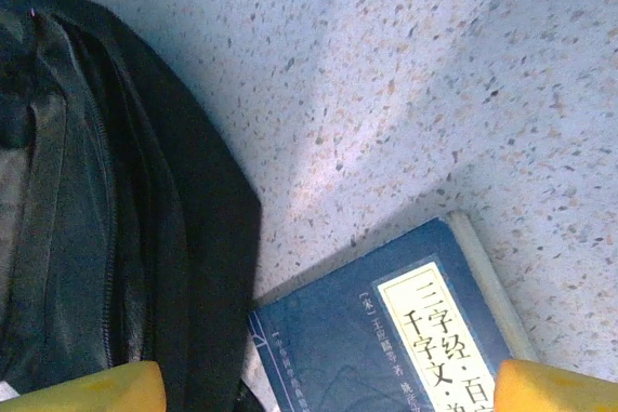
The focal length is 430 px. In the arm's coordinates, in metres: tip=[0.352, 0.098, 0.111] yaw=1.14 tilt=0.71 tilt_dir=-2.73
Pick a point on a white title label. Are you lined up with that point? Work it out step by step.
White title label: pixel (442, 349)
Spot straight below the gripper: (442, 313)
Gap right in the picture ≈ -0.001 m
Gap up in the picture ≈ -0.015 m
Picture right, in the arm's axes = (cos(yaw), sin(yaw)) = (cos(1.14), sin(1.14)) = (0.418, 0.909)
Picture up, in the arm's axes = (-sin(yaw), cos(yaw)) = (-0.909, 0.418)
Move = gap right × picture right + gap up × picture up = -0.001 × (0.418, 0.909) + (-0.015) × (-0.909, 0.418) = (0.013, -0.007) m
New position = tip + move = (0.352, 0.098) + (0.013, -0.007) = (0.365, 0.091) m
Distance to move = √(0.013² + (-0.007)²) = 0.015 m
Lined up (within 0.02 m)? 0.015 < 0.02, so yes
